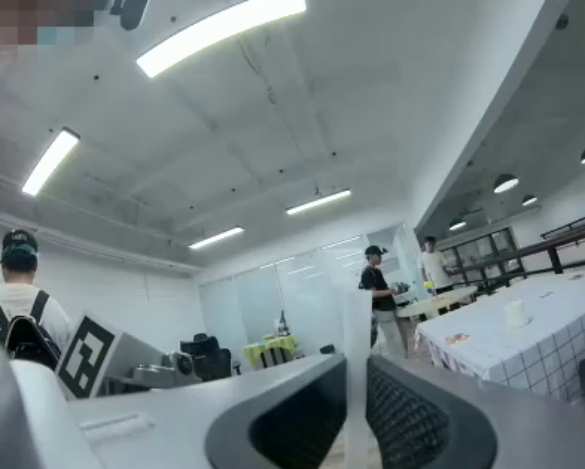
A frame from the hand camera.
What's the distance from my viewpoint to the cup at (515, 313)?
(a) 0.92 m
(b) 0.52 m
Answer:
b
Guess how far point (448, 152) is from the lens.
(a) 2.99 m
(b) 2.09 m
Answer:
b
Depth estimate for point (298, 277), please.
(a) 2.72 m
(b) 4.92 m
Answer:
b
